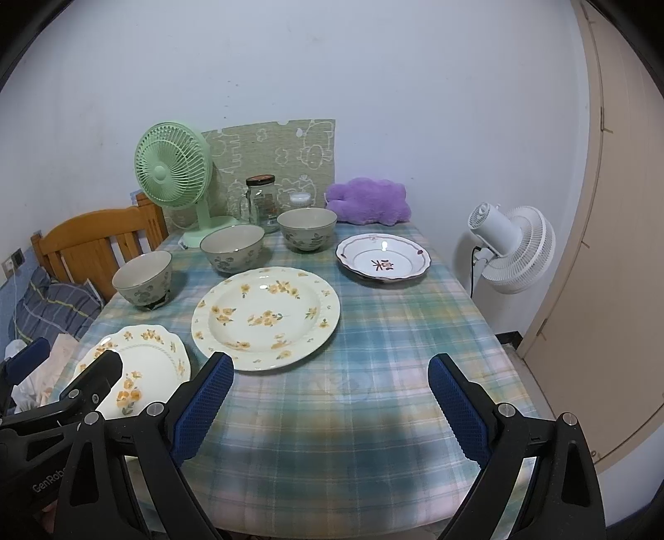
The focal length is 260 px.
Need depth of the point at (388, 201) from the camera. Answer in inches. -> 25.0
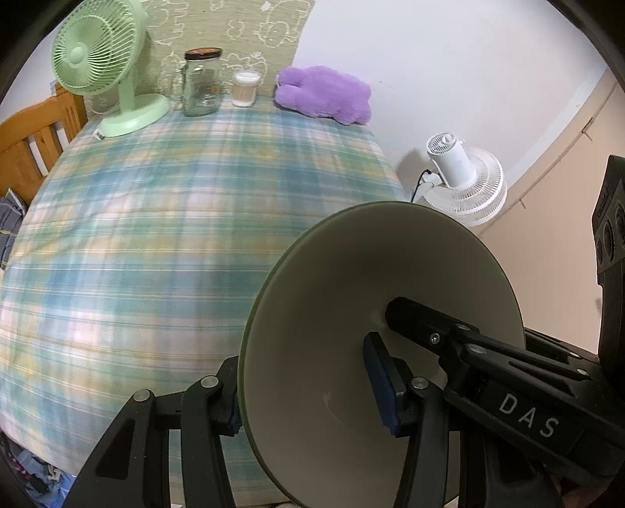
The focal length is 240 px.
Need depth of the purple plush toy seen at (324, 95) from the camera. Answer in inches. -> 16.3
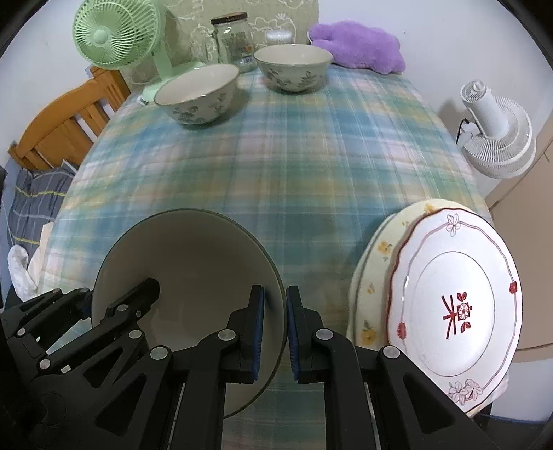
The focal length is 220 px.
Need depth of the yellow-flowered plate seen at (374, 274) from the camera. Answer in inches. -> 5.5
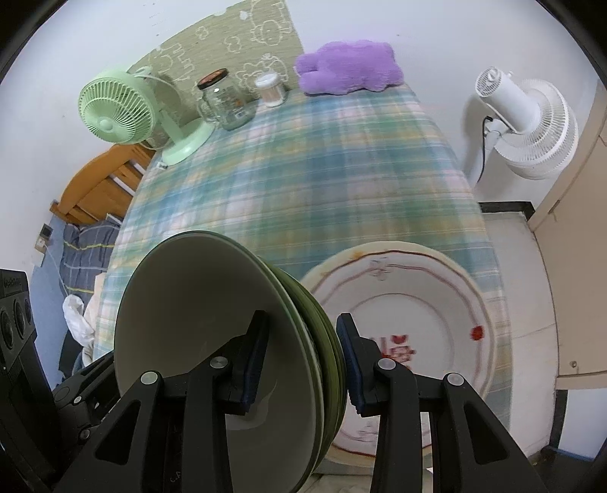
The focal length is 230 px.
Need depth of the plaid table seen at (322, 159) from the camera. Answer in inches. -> 13.3
